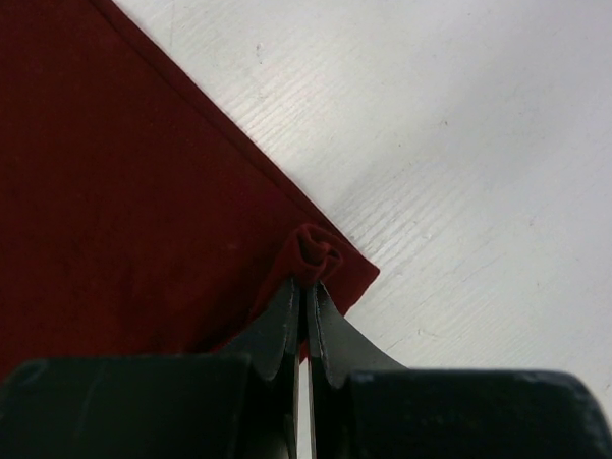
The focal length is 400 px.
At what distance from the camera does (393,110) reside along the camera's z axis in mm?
198

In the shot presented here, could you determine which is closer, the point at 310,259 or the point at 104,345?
the point at 310,259

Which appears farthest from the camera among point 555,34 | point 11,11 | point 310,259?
point 555,34

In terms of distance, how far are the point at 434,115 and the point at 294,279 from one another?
0.116 meters

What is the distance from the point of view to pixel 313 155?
197mm

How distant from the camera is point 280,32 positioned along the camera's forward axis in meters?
0.190

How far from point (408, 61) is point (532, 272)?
128mm

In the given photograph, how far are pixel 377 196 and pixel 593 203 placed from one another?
0.388 ft

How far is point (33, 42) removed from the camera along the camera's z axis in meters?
0.182

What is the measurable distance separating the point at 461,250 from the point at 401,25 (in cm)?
11.6

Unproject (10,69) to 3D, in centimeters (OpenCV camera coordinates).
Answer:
(-13.4, -7.2, 18.2)

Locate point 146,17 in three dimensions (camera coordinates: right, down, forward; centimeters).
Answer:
(-7.3, -9.7, 18.5)

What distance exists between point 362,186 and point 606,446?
175 mm

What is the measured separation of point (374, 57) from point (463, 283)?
123mm

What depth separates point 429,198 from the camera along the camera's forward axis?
20.4 cm

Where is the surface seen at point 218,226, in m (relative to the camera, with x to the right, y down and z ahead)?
(-0.043, -0.001, 0.195)

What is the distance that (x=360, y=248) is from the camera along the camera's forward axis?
0.204m

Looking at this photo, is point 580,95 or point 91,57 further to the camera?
point 580,95

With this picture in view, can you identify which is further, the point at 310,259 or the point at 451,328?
the point at 451,328

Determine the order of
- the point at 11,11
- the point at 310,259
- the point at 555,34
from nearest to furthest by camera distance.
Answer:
the point at 310,259 < the point at 11,11 < the point at 555,34

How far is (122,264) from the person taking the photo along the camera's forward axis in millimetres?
194

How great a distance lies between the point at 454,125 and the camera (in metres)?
0.201

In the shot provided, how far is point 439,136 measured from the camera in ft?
0.660
